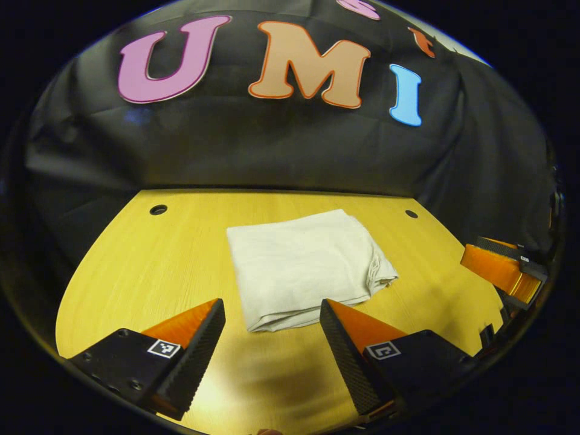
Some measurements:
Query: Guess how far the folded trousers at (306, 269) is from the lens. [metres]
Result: Looks like 0.299 m.
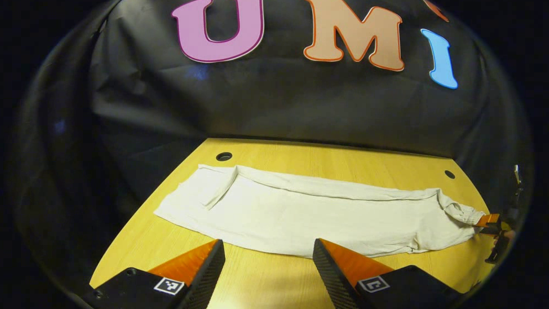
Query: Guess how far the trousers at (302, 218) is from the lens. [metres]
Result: Looks like 0.327 m.
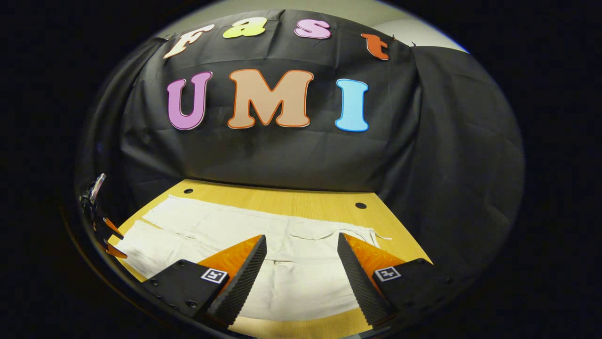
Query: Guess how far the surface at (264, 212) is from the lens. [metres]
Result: Looks like 0.496 m.
